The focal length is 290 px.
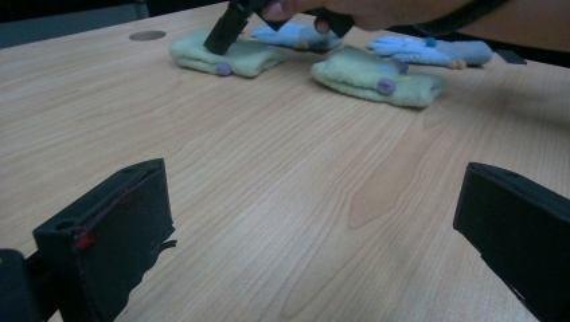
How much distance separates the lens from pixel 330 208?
6.60 inches

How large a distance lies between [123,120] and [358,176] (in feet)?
0.624

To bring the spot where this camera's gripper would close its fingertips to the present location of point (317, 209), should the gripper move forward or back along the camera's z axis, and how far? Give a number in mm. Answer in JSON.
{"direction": "forward", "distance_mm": 54}

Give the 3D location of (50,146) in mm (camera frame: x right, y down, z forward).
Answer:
(-167, -10, 206)

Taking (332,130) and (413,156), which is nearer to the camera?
(413,156)

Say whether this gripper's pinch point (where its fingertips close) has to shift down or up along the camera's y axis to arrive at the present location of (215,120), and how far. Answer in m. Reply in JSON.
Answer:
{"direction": "up", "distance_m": 0.040}

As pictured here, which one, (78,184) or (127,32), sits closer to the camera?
(78,184)

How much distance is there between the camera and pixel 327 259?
14.2 centimetres

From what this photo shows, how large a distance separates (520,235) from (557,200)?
0.036 feet

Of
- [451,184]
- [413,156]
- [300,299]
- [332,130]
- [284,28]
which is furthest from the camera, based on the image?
[284,28]

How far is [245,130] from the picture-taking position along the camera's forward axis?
0.228 m

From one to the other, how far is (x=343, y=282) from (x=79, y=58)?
380 mm

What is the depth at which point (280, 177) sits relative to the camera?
0.613 ft

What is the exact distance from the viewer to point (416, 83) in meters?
0.257

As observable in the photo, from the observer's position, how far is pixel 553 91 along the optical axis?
0.294 m

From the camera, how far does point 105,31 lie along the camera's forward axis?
422 millimetres

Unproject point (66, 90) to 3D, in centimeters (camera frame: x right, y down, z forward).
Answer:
(-20.8, -6.7, 27.6)

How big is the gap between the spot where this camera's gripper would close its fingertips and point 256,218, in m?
0.060

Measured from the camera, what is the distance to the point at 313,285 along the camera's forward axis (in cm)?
13.1

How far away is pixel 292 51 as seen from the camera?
366mm

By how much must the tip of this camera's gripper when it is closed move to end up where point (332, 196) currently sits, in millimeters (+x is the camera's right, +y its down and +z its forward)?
(19, 15, 63)

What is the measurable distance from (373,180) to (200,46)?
23.6 centimetres

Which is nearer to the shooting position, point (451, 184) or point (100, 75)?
point (451, 184)

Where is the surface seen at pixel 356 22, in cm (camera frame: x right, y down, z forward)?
(7.3, -13.9, 28.9)

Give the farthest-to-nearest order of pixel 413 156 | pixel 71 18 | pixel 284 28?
pixel 71 18 → pixel 284 28 → pixel 413 156

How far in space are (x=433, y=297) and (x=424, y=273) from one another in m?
0.012
